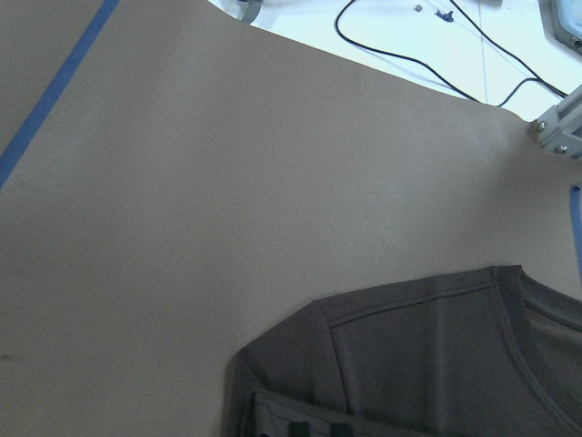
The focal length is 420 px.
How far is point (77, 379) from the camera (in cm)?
20.5
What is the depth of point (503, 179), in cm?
34.4
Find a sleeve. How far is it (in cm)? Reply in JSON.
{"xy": [292, 361], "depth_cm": 23.6}
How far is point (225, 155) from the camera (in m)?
0.285
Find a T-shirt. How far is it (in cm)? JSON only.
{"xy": [471, 354], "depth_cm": 26.6}
